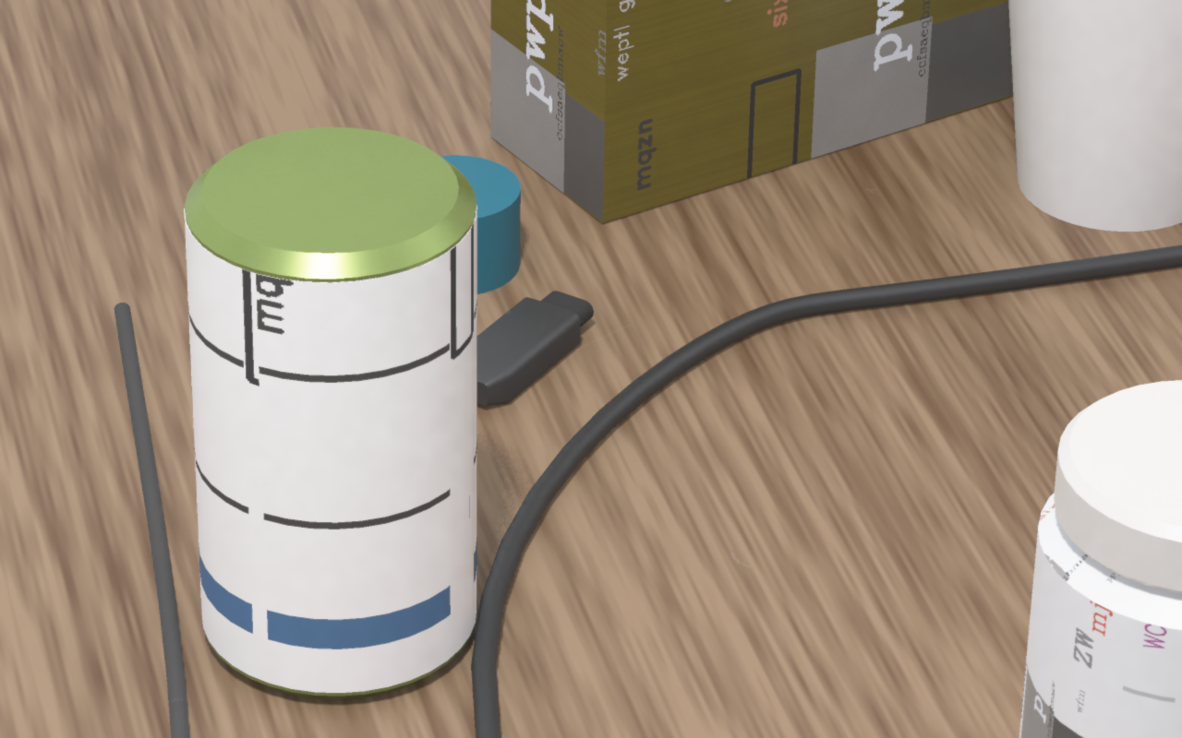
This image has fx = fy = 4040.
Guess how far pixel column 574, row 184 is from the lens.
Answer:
115 cm.
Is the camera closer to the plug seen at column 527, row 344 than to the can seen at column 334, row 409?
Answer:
no
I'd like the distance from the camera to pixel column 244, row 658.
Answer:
The depth is 95 cm.
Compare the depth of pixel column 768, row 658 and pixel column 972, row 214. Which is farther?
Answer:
That's pixel column 972, row 214.
